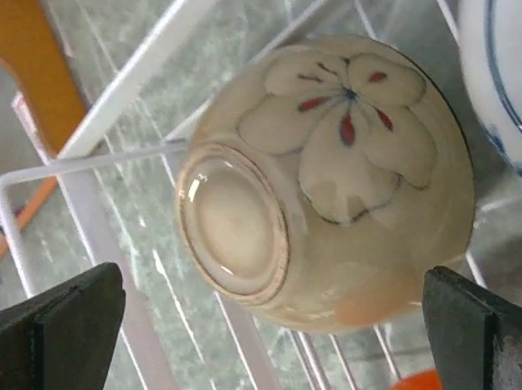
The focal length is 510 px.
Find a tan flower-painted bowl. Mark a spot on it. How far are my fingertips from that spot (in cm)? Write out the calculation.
Where the fingertips would meet: at (281, 271), depth ~ 14.9 cm
Tan flower-painted bowl: at (327, 182), depth ~ 14.0 cm
Forward = object depth - fingertip depth = 14.0 - 14.9 = -0.9 cm
Right of the fingertips ~ 1.3 cm
Down from the fingertips ~ -2.6 cm
Total distance = sqrt(forward**2 + right**2 + down**2) = sqrt((-0.9)**2 + 1.3**2 + (-2.6)**2) = 3.0 cm
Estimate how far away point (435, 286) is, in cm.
14.0
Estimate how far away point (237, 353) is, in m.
0.365
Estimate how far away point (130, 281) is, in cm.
22.8
